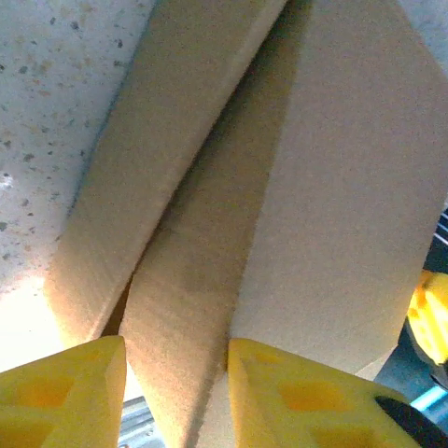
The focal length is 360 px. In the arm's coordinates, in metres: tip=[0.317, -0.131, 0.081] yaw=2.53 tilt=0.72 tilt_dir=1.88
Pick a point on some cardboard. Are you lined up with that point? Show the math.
Cardboard: at (197, 47)
Going straight down, the gripper lands at: (111, 261)
Gap right in the image: about 0.036 m
Gap up in the image: about 0.052 m
Image right, in the arm's axes = (cos(yaw), sin(yaw)) = (cos(2.53), sin(2.53)) = (-0.819, 0.574)
Image up, in the arm's axes = (-sin(yaw), cos(yaw)) = (-0.574, -0.819)
Move = gap right * image right + gap up * image up = 0.036 * (-0.819, 0.574) + 0.052 * (-0.574, -0.819) = (-0.059, -0.022) m
Target = tip + move = (0.317, -0.131) + (-0.059, -0.022) = (0.258, -0.153) m
Length of the move = sqrt((-0.059)^2 + (-0.022)^2) = 0.063 m
Lined up (within 0.02 m)? 0.063 >= 0.02, so no
